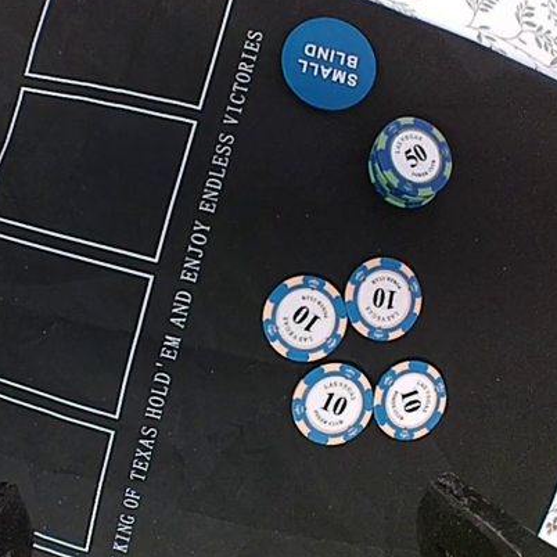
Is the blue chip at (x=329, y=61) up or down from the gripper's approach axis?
up
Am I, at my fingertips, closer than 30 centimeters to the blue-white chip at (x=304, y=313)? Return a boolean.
true
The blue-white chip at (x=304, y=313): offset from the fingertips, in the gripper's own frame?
3.9 centimeters right, 2.2 centimeters down, 12.4 centimeters forward
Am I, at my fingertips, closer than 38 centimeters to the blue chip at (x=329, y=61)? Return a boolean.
true
